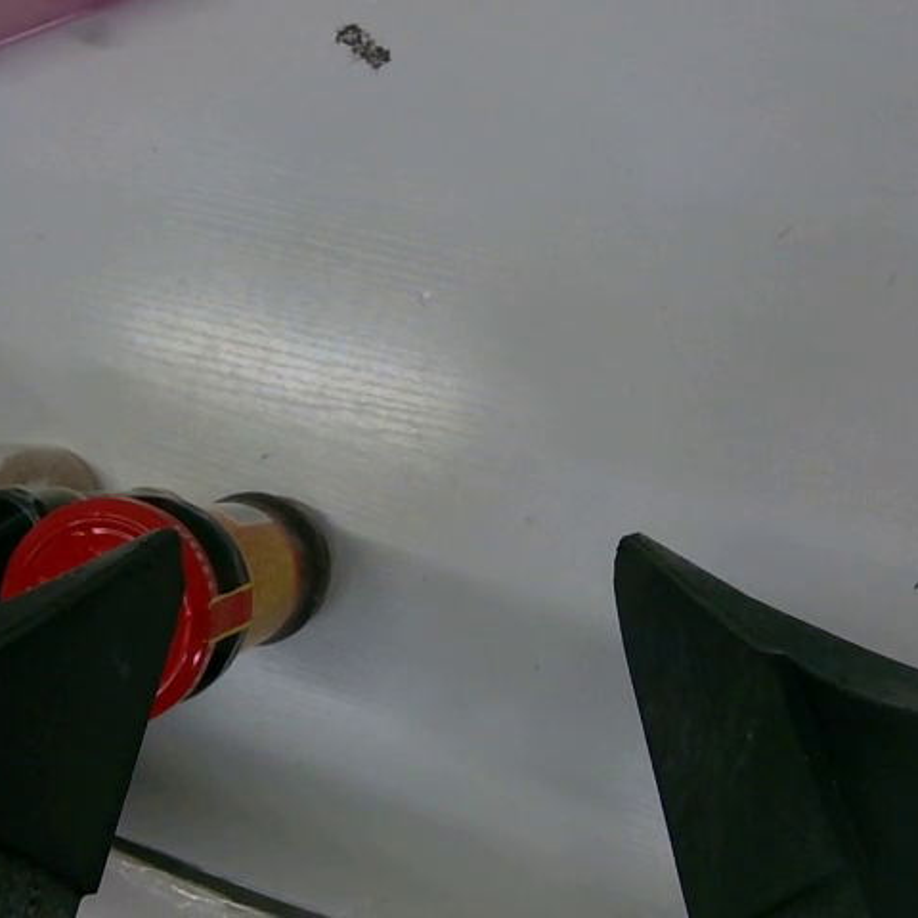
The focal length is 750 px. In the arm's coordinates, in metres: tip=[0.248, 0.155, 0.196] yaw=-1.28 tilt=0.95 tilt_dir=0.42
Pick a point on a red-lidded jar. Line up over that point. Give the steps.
Red-lidded jar: at (90, 526)
Going straight down, the gripper lands at: (488, 524)
Gap right in the image ≈ -0.101 m
Gap up in the image ≈ 0.002 m
Image right, in the arm's axes = (cos(yaw), sin(yaw)) = (cos(-1.28), sin(-1.28)) = (0.287, -0.958)
Image up, in the arm's axes = (-sin(yaw), cos(yaw)) = (0.958, 0.287)
Move = gap right · image right + gap up · image up = -0.101 · (0.287, -0.958) + 0.002 · (0.958, 0.287) = (-0.027, 0.097) m
Goal = tip + move = (0.248, 0.155) + (-0.027, 0.097) = (0.221, 0.252) m
Distance to move = √((-0.027)² + 0.097²) = 0.101 m
Lined up before moving (within 0.02 m)? 0.101 ≥ 0.02, so no
